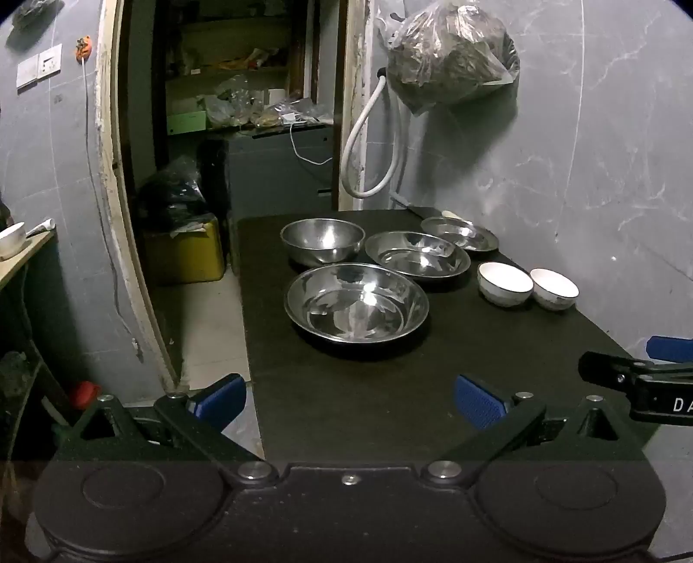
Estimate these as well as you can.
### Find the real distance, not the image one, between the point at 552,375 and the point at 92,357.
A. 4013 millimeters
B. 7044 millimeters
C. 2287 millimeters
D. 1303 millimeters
D.

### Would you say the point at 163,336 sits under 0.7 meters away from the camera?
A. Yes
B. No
B.

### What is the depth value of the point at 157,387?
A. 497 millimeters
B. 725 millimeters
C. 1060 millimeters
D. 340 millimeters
C.

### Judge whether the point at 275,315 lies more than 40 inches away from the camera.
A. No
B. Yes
A.

